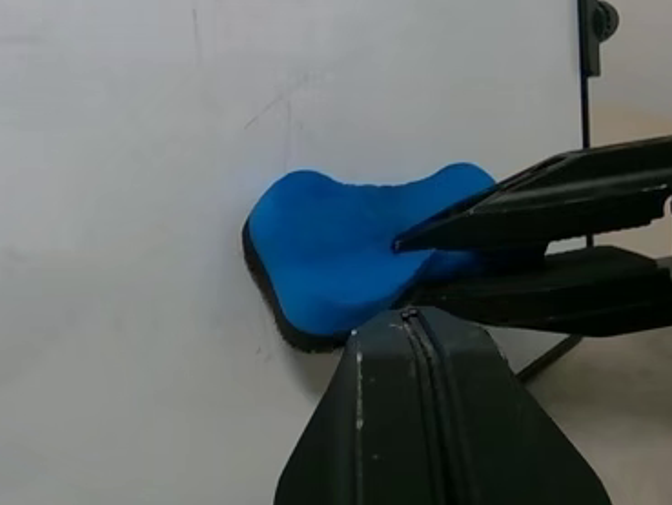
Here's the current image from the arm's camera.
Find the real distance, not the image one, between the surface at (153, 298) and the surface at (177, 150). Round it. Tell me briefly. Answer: Straight line: 3 centimetres.
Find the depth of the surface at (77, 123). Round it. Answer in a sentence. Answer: It's about 12 centimetres away.
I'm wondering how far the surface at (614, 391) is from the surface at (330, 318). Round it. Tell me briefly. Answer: Roughly 13 centimetres in a straight line.
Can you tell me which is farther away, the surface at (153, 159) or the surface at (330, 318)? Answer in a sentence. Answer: The farther one is the surface at (330, 318).
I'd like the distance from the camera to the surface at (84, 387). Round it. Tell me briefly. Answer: Close to 12 centimetres.
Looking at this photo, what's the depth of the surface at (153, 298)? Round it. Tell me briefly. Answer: 13 centimetres from the camera.
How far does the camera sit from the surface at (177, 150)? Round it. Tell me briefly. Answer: About 13 centimetres.
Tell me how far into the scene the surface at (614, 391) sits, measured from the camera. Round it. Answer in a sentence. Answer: It's roughly 24 centimetres from the lens.
